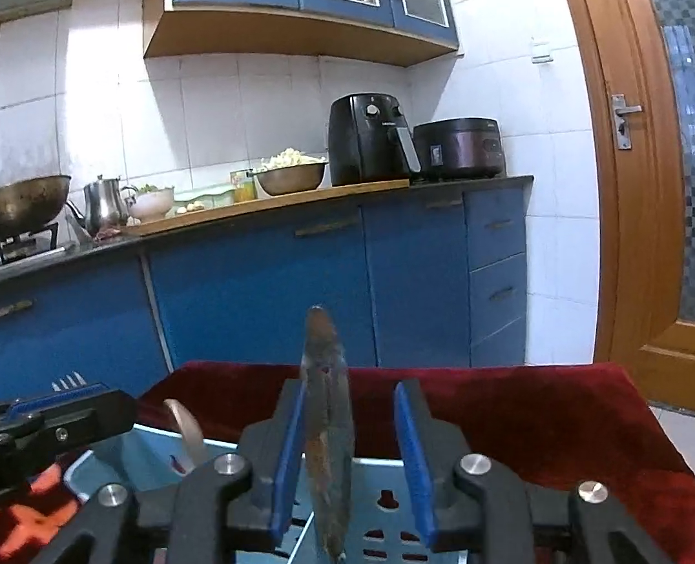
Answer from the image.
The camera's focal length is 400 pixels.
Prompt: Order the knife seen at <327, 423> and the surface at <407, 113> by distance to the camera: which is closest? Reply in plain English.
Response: Between the knife seen at <327, 423> and the surface at <407, 113>, the one more in the foreground is the knife seen at <327, 423>.

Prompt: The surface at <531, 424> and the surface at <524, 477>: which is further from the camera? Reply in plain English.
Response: Between the surface at <524, 477> and the surface at <531, 424>, the one that lies farther from the camera is the surface at <531, 424>.

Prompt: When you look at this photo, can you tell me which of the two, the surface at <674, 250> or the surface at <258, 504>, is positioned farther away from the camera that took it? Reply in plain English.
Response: Looking at the surface at <674, 250> and the surface at <258, 504>, the one further back is the surface at <674, 250>.

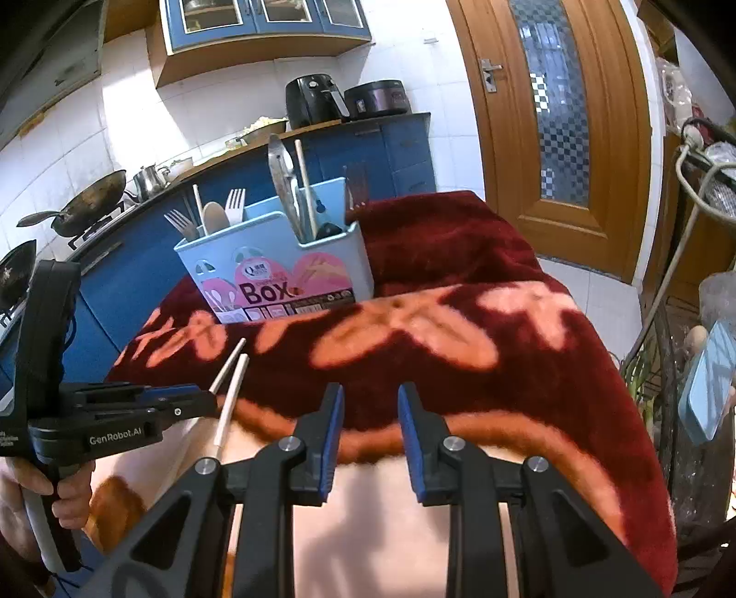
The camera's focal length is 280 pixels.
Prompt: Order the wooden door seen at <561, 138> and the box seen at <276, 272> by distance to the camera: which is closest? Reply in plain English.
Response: Between the wooden door seen at <561, 138> and the box seen at <276, 272>, the one more in the foreground is the box.

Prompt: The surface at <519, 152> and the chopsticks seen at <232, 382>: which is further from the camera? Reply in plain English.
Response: Between the chopsticks seen at <232, 382> and the surface at <519, 152>, the one that lies farther from the camera is the surface at <519, 152>.

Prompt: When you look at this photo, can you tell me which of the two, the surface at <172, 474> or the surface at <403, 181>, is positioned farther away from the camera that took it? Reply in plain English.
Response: Looking at the surface at <172, 474> and the surface at <403, 181>, the one further back is the surface at <403, 181>.

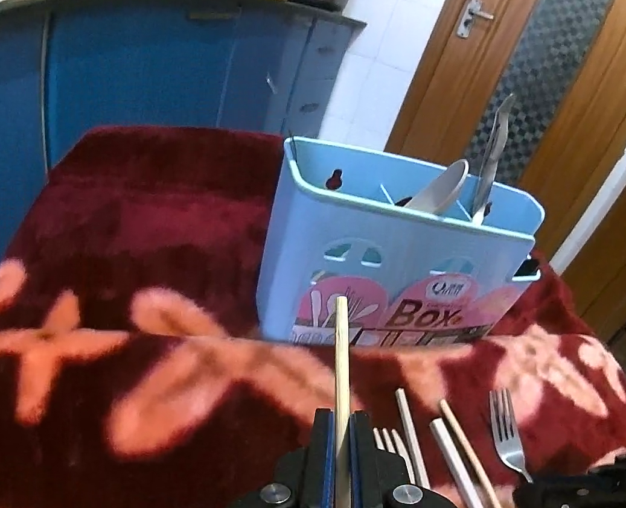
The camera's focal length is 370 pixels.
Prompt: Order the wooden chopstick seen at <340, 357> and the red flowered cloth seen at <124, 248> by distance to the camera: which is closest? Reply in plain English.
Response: Between the wooden chopstick seen at <340, 357> and the red flowered cloth seen at <124, 248>, the one more in the foreground is the wooden chopstick.

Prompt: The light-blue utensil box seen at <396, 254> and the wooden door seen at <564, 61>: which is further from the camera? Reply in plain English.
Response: Between the wooden door seen at <564, 61> and the light-blue utensil box seen at <396, 254>, the one that lies farther from the camera is the wooden door.

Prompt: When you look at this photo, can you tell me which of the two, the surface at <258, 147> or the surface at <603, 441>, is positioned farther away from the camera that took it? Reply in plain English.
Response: Looking at the surface at <258, 147> and the surface at <603, 441>, the one further back is the surface at <258, 147>.

